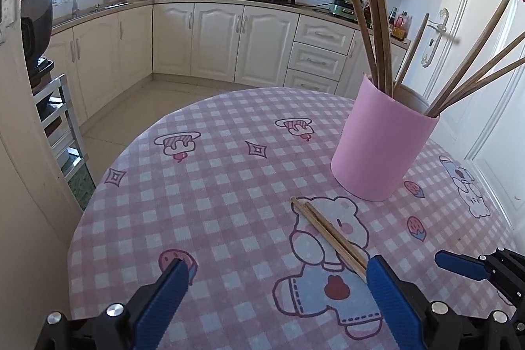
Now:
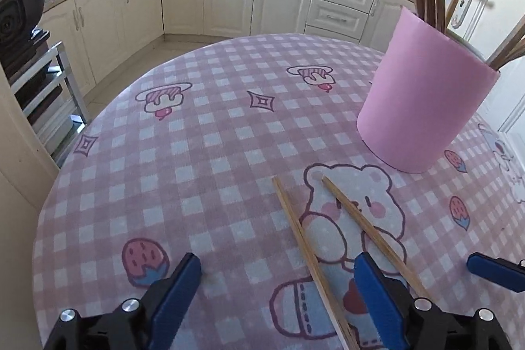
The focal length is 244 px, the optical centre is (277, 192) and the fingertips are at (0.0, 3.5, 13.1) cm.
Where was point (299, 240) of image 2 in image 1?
[290, 249]
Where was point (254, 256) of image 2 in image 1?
[259, 260]
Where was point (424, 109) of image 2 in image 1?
[379, 153]
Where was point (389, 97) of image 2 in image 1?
[353, 146]
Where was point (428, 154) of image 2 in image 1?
[386, 187]
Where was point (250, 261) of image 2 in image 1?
[257, 264]
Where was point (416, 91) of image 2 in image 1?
[372, 141]
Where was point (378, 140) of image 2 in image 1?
[346, 178]
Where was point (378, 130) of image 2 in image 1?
[346, 171]
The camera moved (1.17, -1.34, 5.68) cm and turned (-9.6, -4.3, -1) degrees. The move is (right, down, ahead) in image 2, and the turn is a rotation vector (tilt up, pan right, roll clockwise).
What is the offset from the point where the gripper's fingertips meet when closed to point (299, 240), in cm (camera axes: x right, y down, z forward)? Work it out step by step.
Same point in image 1: (290, 249)
Lens distortion: small
With the camera's turn undone = (290, 249) rotated by (9.6, 4.3, 1) degrees = (307, 208)
Shift in y = 208 − 240 = -32 px
Pixels from centre = 208 − 192 = 16 px
Depth = (focal length × move down − pixels from centre × move ahead) ÷ shift = (244 × (-1.34) − 16 × 5.68) ÷ (-32) = (-326.96 − 90.88) ÷ (-32) = -417.84 ÷ (-32) = 13.1 cm
Right of the camera = (x − centre x) × depth ÷ focal length = (299 − 277) × 13.1 ÷ 244 = 1.2 cm
Down from the camera = (y − centre y) × depth ÷ focal length = (240 − 192) × 13.1 ÷ 244 = 2.6 cm
Offset = (right, down, depth) − fingertips = (1.2, 2.6, 13.1) − (0.0, 3.5, 13.1) = (1.2, -0.9, 0.0) cm
Would closing now pinch that exact spot? yes
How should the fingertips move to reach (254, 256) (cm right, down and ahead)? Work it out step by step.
Same point in image 1: (259, 260)
Lens distortion: small
With the camera's turn undone = (259, 260) rotated by (9.6, 4.3, 1) degrees = (277, 217)
Shift in y = 217 − 256 = -39 px
Pixels from centre = 217 − 192 = 25 px
Depth = (focal length × move down − pixels from centre × move ahead) ÷ shift = (244 × (-1.34) − 25 × 5.68) ÷ (-39) = (-326.96 − 142) ÷ (-39) = -468.96 ÷ (-39) = 12.0 cm
Right of the camera = (x − centre x) × depth ÷ focal length = (254 − 277) × 12.0 ÷ 244 = -1.1 cm
Down from the camera = (y − centre y) × depth ÷ focal length = (256 − 192) × 12.0 ÷ 244 = 3.1 cm
Offset = (right, down, depth) − fingertips = (-1.1, 3.1, 12.0) − (0.0, 3.5, 13.1) = (-1.1, -0.4, -1.1) cm
Would closing now pinch that exact spot? yes
